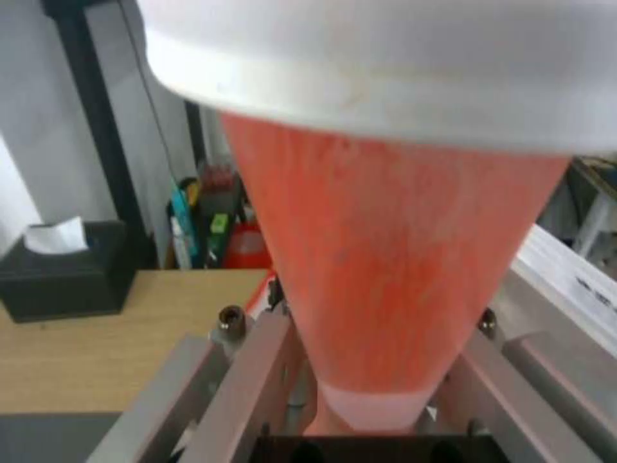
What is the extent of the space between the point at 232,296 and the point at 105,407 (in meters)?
0.261

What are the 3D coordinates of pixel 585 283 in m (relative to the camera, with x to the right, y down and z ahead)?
(0.225, 0.034, 0.251)

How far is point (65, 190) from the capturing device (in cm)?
67.0

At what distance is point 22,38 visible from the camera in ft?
1.840

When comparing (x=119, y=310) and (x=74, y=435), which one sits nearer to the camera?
(x=74, y=435)

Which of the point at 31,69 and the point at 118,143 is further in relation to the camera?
the point at 118,143

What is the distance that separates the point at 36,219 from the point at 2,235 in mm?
103

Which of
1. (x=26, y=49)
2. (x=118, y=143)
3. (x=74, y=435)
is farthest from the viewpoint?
(x=118, y=143)

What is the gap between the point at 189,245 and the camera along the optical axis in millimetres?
956

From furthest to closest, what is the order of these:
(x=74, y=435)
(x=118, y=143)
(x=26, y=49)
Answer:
(x=118, y=143) > (x=26, y=49) > (x=74, y=435)

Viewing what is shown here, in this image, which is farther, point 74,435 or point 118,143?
point 118,143

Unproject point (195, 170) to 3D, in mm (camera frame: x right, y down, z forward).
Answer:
(-448, -171, 1226)

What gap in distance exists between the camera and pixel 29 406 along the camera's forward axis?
1.662 ft

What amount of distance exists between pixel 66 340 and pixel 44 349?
35 mm

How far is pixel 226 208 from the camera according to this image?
3.802ft

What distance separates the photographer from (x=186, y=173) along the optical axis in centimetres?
116.9

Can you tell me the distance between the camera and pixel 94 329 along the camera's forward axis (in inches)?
23.94

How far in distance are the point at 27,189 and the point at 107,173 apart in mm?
140

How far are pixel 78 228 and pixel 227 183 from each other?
59.9cm

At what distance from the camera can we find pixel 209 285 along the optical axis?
0.698 meters

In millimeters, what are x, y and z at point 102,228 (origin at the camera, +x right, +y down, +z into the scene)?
(-437, 1, 653)

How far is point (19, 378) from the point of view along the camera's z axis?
53.9cm

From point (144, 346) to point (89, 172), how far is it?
14.11 inches
